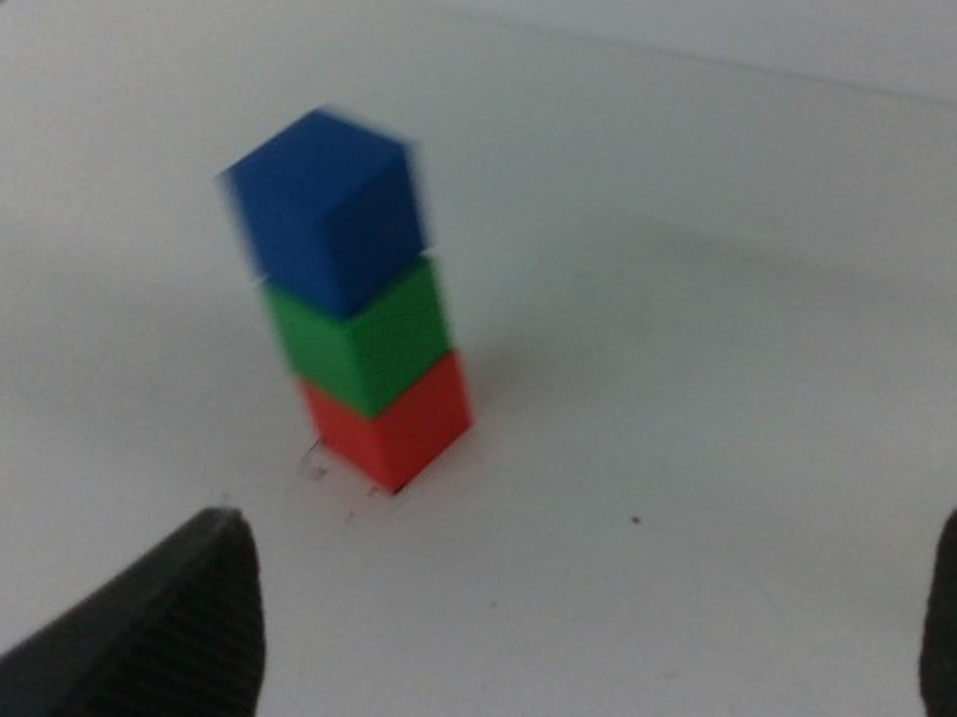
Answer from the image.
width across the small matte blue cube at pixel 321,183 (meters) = 0.07
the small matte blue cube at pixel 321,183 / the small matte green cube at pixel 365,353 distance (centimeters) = 7
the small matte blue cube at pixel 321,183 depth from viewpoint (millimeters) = 388
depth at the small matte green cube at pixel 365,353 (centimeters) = 42
